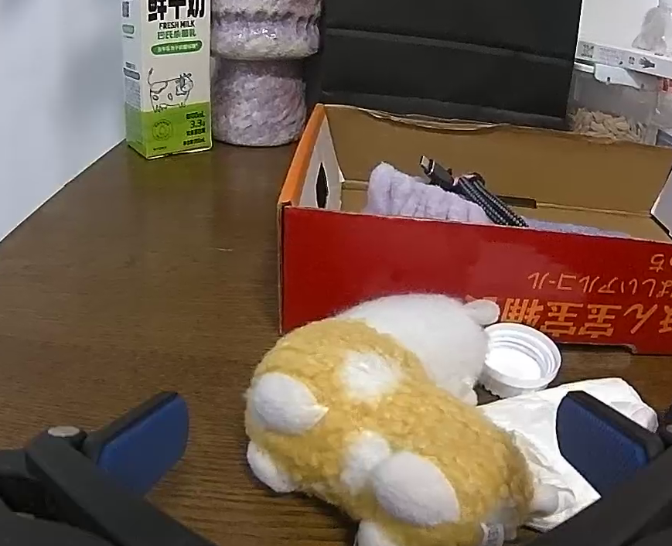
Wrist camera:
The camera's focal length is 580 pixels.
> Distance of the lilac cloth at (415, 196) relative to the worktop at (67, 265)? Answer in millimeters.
Roughly 221 mm in a straight line.
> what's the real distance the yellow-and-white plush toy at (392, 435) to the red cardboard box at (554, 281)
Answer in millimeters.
About 142 mm, straight-line.
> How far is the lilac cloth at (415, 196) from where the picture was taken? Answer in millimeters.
I'd estimate 330 mm.
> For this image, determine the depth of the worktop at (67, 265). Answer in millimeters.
About 341 mm.
